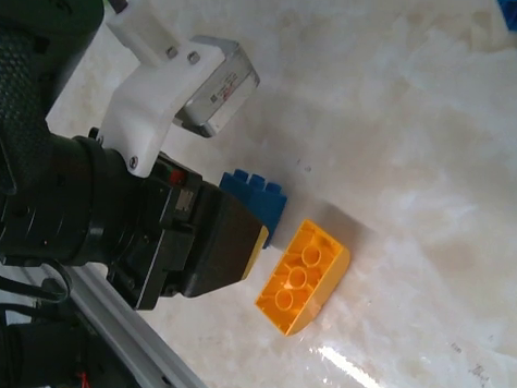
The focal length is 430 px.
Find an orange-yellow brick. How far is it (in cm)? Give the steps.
Position in the image: (300, 278)
Edge pixels: (274, 324), (331, 235)
Apparent size = √((331 - 274)² + (324 - 235)²) = 106 px
Real size ≈ 6.4 cm
Distance = focal length · real size / apparent size = 430 · 6.4 / 106 = 26.0 cm
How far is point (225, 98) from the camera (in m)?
0.203
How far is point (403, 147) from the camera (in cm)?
23.7
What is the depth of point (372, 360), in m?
0.240
